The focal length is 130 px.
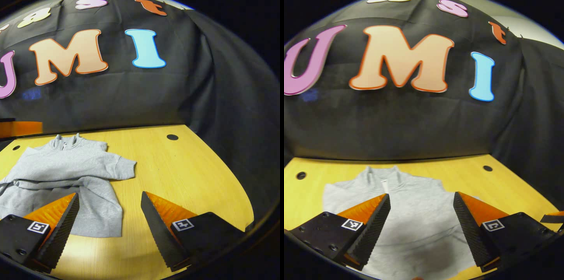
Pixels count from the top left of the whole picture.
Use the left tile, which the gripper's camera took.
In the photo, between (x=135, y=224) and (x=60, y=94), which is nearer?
(x=135, y=224)

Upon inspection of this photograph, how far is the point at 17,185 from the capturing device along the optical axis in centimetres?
21.9

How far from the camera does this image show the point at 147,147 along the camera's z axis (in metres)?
0.484

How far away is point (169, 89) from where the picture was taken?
600 millimetres

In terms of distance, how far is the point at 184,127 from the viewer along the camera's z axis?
26.40 inches

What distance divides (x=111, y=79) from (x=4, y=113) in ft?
2.103

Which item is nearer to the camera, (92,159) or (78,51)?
(92,159)

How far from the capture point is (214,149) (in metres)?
0.843

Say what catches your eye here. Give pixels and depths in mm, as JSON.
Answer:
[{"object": "grey garment", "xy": [70, 171], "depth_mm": 294}]

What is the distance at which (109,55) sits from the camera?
45.5 cm

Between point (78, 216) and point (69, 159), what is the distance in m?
0.216

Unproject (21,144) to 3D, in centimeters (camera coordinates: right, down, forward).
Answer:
(-63.6, 2.3, 45.2)

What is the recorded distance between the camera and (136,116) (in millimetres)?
619

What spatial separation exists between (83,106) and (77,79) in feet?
0.507

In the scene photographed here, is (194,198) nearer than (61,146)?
Yes

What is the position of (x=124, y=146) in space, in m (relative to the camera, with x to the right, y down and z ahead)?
(-0.059, 0.030, 0.483)

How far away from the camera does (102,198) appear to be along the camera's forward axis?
0.878 ft

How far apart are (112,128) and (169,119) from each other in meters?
0.319
